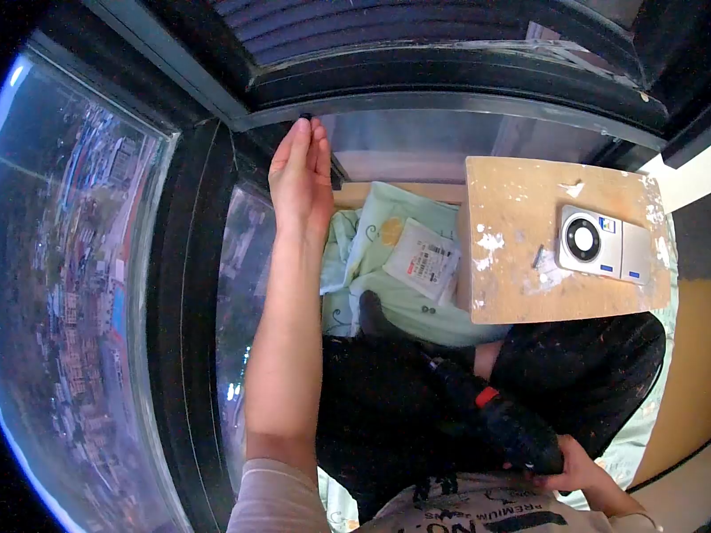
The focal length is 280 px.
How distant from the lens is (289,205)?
0.933ft

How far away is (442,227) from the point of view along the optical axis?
0.537 metres

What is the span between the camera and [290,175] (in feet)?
0.921

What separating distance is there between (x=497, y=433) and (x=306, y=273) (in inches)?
18.77

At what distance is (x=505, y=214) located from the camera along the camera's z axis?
10.76 inches

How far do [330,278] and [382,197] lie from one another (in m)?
0.187

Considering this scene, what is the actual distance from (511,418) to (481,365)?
0.142m

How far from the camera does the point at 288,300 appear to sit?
0.287 metres

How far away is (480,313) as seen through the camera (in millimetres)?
273

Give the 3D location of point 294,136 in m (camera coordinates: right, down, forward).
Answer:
(-0.071, -0.144, 0.276)

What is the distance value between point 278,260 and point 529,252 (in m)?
0.280

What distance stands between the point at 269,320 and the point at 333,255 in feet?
0.990

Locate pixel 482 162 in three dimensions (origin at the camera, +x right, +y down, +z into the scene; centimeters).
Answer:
(15.0, -12.5, 28.5)

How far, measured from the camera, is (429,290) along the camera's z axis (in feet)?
1.705

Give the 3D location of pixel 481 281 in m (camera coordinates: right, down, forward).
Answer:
(0.136, 0.018, 0.277)

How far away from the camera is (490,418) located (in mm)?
418

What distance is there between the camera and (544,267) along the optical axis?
0.255 metres
